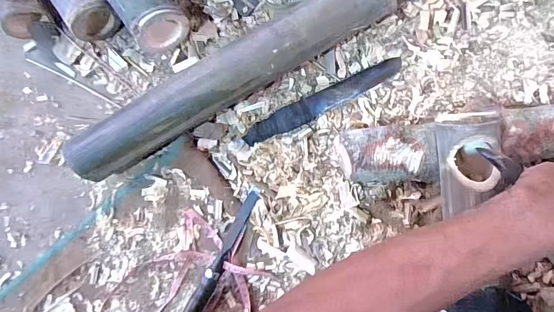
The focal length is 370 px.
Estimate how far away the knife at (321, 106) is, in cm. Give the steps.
Opposite edges: (243, 140), (401, 66)
True span across the view ≈ 26.6 cm
Span in the image = √((401 − 243)² + (140 − 66)²) = 174 px
Distance from the camera = focal length × true span / span in the image = 370 × 26.6 / 174 = 56.6 cm
